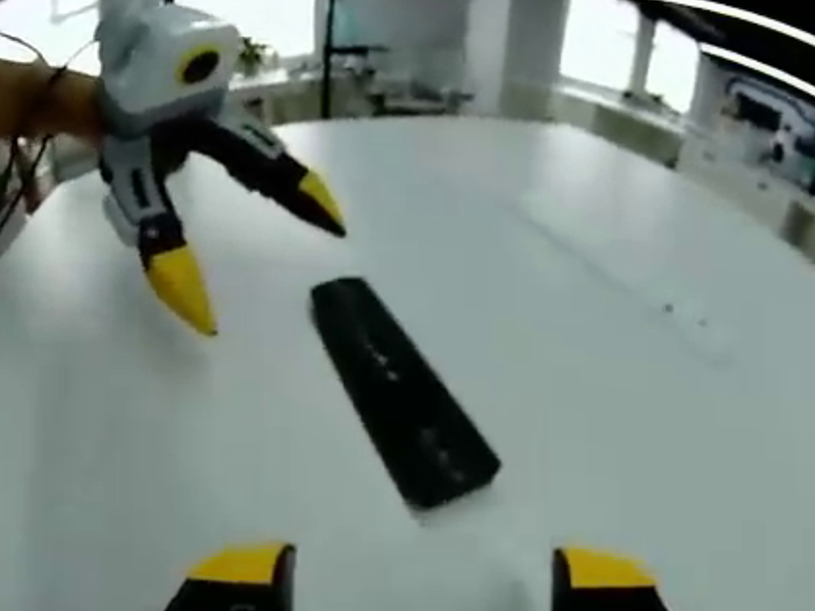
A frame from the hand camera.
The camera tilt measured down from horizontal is 36 degrees.
